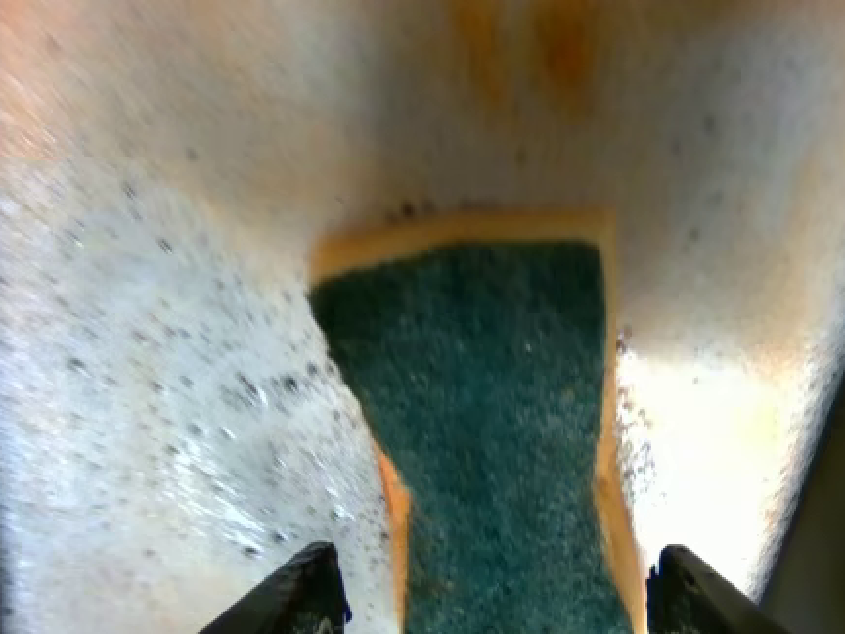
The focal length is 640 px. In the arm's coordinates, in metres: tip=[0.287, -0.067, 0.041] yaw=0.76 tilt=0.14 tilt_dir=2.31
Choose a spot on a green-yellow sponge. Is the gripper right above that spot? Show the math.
Green-yellow sponge: pixel (489, 460)
Going straight down, the gripper lands at: (489, 504)
Offset right in the image ~ 0.000 m
Offset up in the image ~ 0.008 m
Image right, in the arm's axes = (cos(yaw), sin(yaw)) = (cos(0.76), sin(0.76)) = (0.725, 0.689)
Image up, in the arm's axes = (-sin(yaw), cos(yaw)) = (-0.689, 0.725)
Move = offset right * image right + offset up * image up = 0.000 * (0.725, 0.689) + 0.008 * (-0.689, 0.725) = (-0.006, 0.006) m
Target = tip + move = (0.287, -0.067) + (-0.006, 0.006) = (0.281, -0.061) m
Distance to move = sqrt((-0.006)**2 + 0.006**2) = 0.008 m
Lined up (within 0.02 m)? 0.008 < 0.02, so yes
